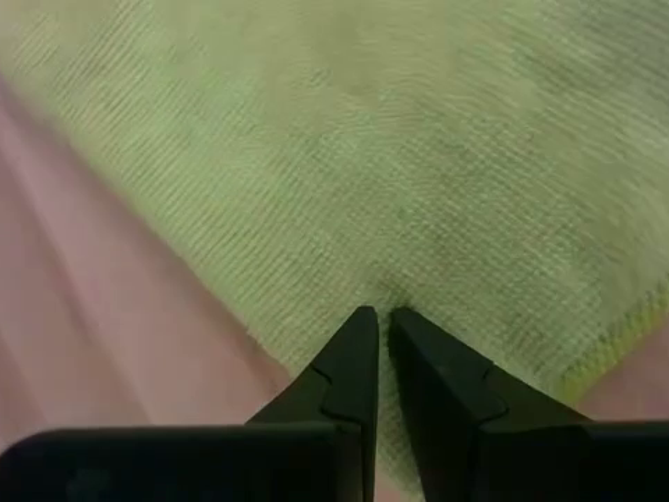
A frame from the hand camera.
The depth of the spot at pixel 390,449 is 11 cm.
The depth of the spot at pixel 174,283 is 13 cm.
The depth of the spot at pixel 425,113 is 11 cm.
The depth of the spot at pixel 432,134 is 11 cm.
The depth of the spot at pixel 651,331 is 9 cm.
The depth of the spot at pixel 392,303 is 11 cm.
